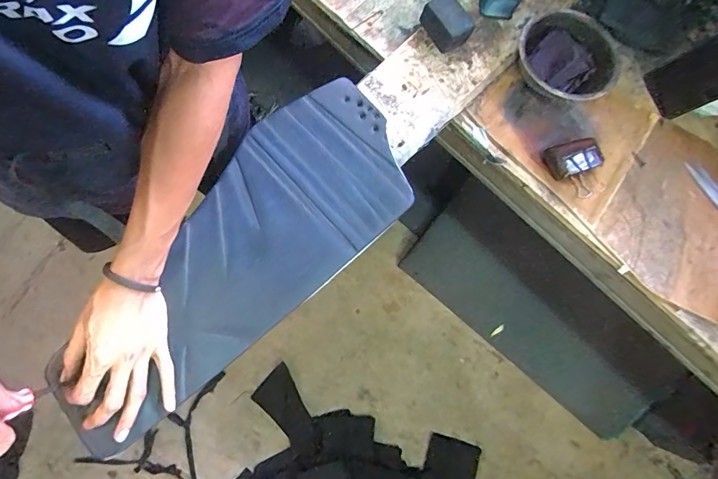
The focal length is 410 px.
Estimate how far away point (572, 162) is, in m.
0.548
